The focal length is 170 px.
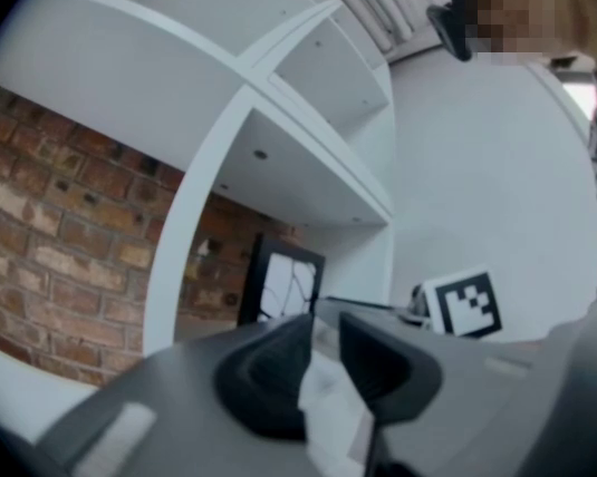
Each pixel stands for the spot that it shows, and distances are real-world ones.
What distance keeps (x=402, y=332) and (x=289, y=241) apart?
455 mm

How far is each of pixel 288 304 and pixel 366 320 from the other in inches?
4.88

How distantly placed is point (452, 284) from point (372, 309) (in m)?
0.09

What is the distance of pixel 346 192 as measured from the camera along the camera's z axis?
19.8 cm

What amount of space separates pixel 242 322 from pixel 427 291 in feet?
0.57

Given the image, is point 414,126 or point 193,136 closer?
point 193,136

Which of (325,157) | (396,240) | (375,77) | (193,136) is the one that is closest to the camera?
(325,157)

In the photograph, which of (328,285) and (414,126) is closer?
(328,285)

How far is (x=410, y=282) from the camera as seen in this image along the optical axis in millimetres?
478

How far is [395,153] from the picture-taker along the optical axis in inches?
12.11

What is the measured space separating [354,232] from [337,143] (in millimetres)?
186

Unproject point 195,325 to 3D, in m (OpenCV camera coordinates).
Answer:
(-0.182, 0.153, 0.261)

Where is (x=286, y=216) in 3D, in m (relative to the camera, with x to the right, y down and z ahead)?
(-0.026, -0.046, 0.353)

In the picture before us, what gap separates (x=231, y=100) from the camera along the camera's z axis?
95mm

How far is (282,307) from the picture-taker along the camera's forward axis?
189 mm

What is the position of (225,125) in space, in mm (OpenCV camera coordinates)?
(-49, -73, 94)

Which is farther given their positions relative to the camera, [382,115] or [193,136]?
[382,115]

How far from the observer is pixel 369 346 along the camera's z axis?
0.07 m

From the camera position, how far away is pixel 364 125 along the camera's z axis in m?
0.37

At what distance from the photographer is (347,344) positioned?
9.2 centimetres

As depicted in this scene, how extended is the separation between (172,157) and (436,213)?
727 millimetres

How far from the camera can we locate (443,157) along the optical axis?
0.47 m

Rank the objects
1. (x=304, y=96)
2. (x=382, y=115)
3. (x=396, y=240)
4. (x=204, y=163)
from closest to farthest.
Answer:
(x=204, y=163)
(x=382, y=115)
(x=304, y=96)
(x=396, y=240)
